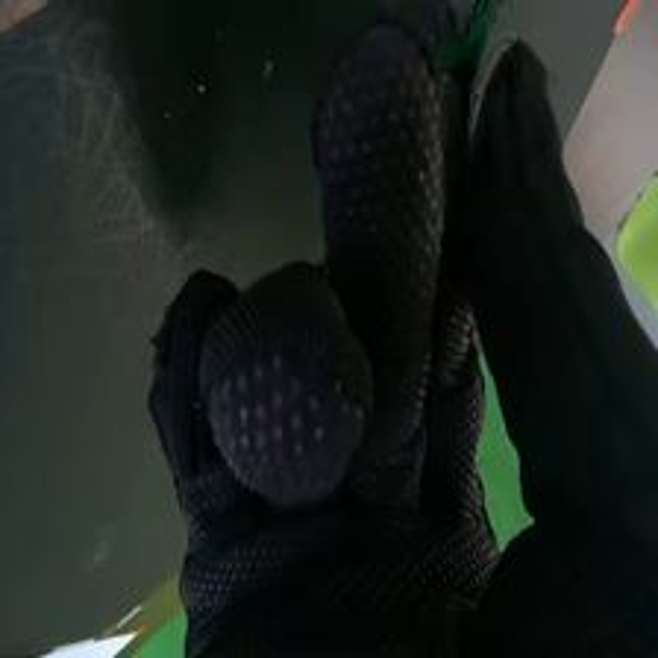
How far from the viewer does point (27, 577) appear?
0.669 ft

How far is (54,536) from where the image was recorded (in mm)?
197

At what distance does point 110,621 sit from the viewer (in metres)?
0.305

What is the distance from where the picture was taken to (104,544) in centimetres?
23.3

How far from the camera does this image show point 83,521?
8.05 inches

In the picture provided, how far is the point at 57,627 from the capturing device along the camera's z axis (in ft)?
0.845

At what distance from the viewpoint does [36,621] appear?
236 mm
